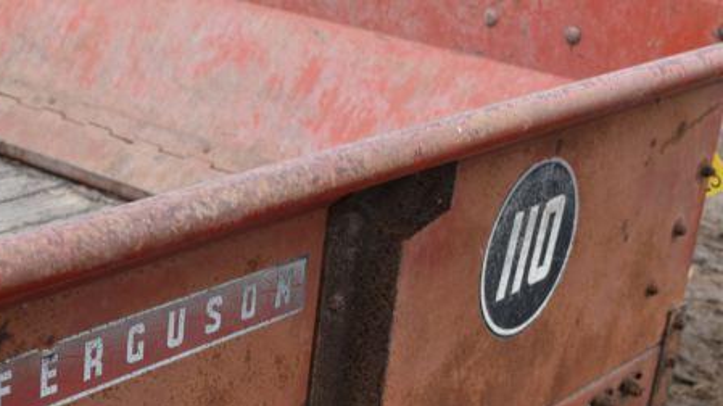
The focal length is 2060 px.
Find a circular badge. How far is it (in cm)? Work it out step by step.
Pixel: (528, 247)
Endpoints: (498, 335), (559, 158)
Size in the image = √((559 - 498)² + (335 - 158)²) = 187 px
True size ≈ 14.6 cm
Depth = focal length · true size / size in the image = 2060 · 14.6 / 187 = 160.8 cm
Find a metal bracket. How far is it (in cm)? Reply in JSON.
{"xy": [665, 364], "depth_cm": 188.5}
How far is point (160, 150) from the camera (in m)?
2.22
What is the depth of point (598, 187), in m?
1.66
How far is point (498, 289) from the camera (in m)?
1.58
